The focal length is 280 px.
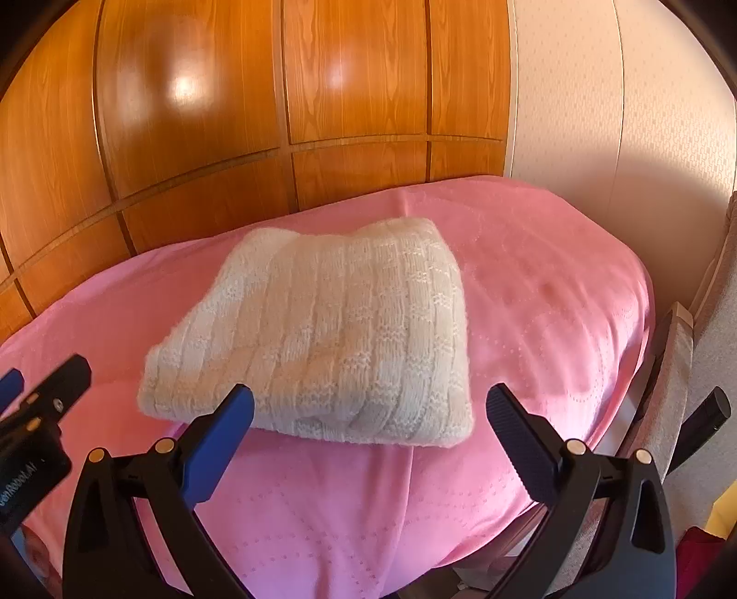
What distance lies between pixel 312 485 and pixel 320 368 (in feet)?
0.278

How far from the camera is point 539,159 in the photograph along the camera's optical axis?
769mm

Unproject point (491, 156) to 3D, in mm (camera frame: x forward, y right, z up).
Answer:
(710, 367, 446)

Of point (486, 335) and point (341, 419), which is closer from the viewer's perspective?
point (341, 419)

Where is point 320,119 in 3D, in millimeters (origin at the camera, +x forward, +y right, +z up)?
(479, -99, 378)

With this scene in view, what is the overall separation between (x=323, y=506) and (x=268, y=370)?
0.094 m

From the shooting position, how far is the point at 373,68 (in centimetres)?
45.1

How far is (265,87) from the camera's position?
393mm

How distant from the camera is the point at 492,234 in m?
0.423

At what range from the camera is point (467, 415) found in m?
0.151

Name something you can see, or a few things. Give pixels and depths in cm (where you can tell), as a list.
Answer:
- dark handle (705, 415)
- cream knitted garment (318, 332): 17.0 cm
- pink bedcover (544, 323): 27.9 cm
- pale textured wall (622, 115)

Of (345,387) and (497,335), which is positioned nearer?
(345,387)

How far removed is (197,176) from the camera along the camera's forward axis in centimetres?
43.2

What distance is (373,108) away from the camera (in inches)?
20.04

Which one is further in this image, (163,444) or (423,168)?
(423,168)

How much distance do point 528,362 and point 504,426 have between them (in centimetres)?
18.5

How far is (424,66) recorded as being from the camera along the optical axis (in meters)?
0.481

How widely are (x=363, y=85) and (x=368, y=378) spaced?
0.600m
